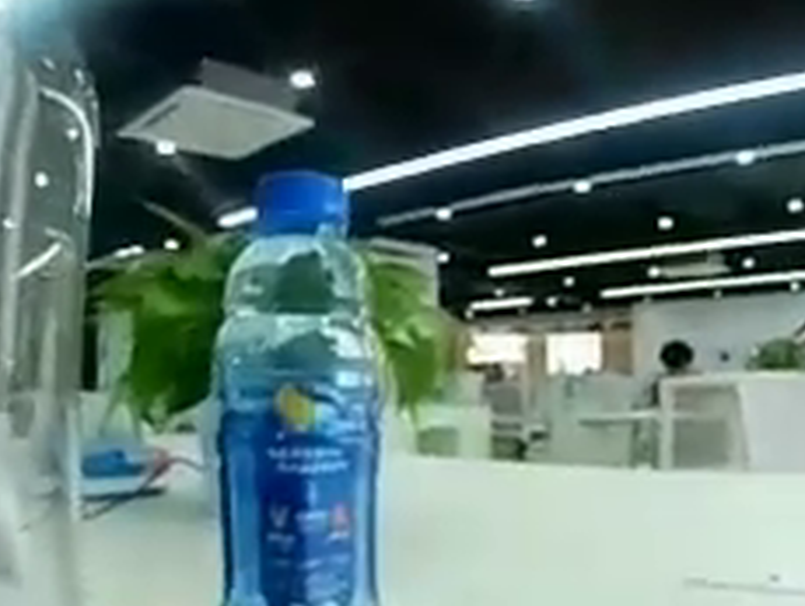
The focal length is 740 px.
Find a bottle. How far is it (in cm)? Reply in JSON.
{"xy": [295, 355], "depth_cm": 27.3}
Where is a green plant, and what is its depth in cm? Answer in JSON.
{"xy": [166, 295], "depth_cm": 59.6}
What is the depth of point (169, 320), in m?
0.597
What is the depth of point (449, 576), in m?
0.518
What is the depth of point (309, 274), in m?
0.288
